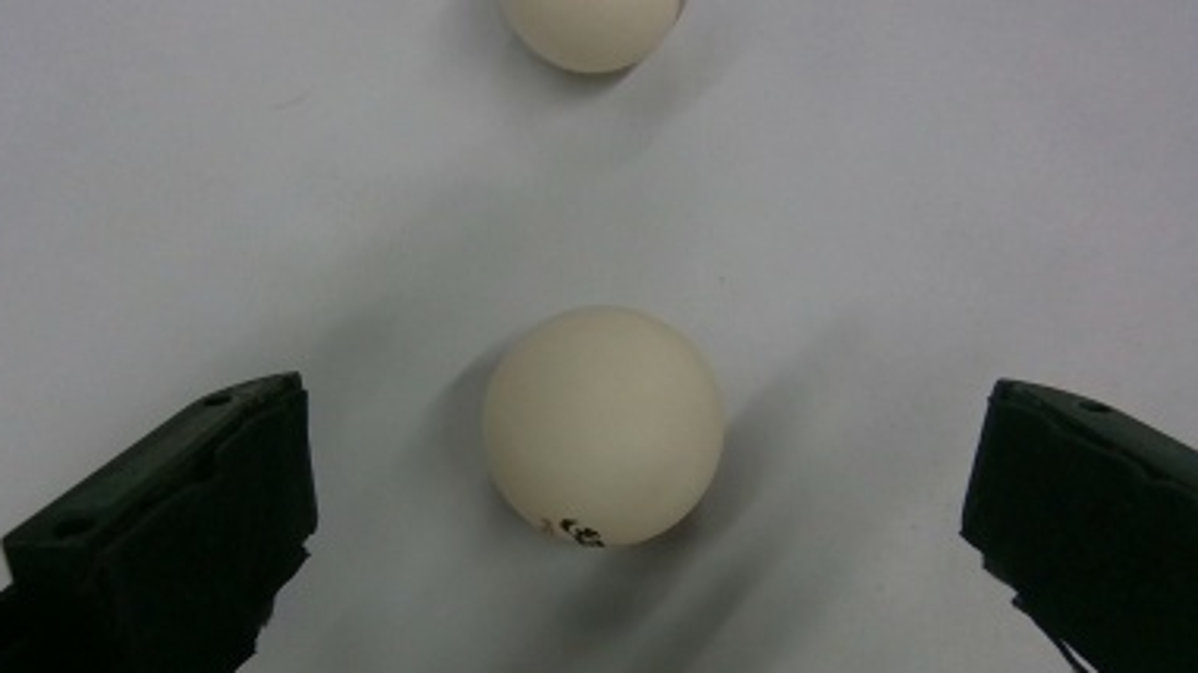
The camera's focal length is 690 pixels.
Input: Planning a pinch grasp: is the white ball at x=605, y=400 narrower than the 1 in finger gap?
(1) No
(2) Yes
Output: (1)
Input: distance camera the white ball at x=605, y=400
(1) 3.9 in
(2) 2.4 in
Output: (1)
